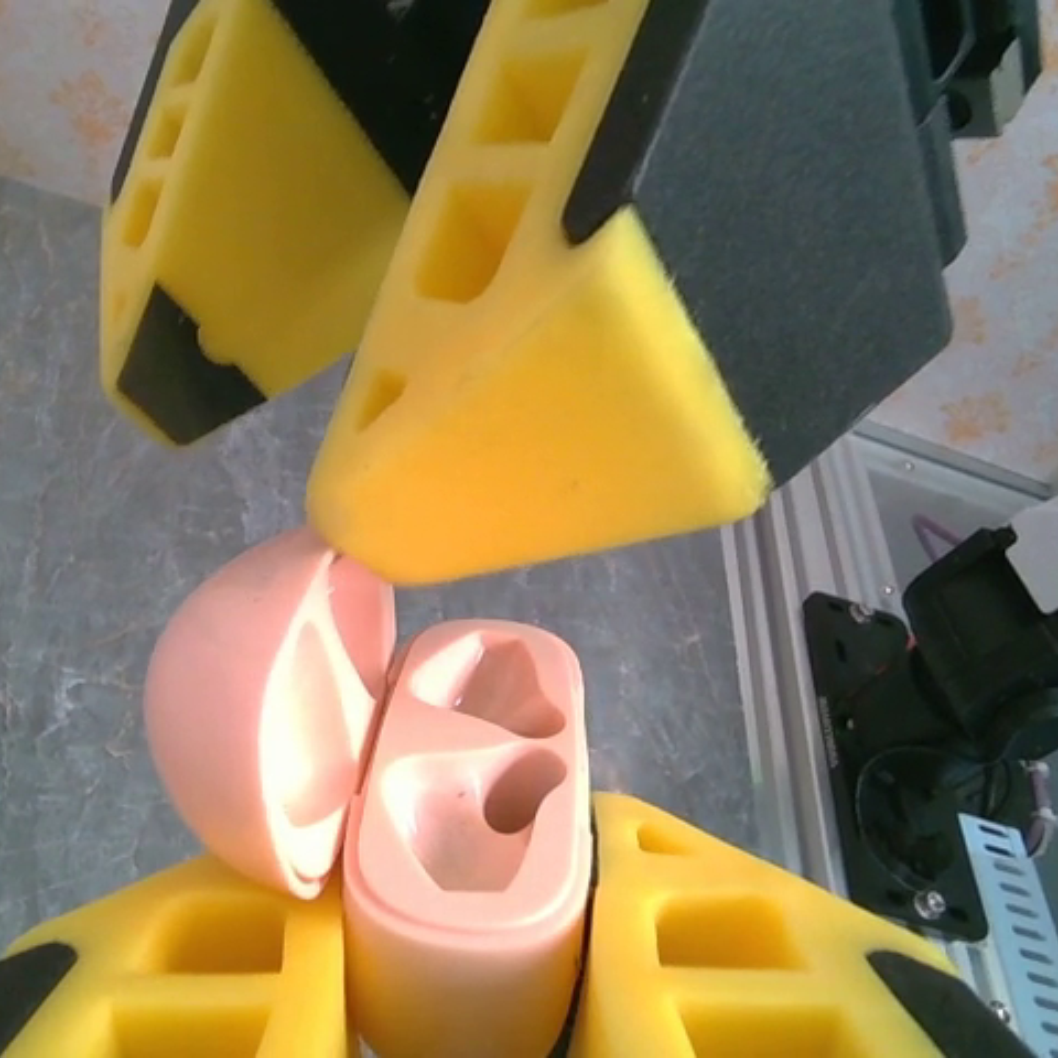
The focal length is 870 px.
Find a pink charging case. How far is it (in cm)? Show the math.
Location: (470, 818)
Endpoints: (168, 794), (587, 794)
Size in the image = 587 − 168 = 419 px
True size ≈ 3.5 cm
Depth = focal length × true size / size in the image = 870 × 3.5 / 419 = 7.3 cm
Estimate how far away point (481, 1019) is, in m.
0.065
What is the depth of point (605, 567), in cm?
51.3
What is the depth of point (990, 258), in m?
0.596
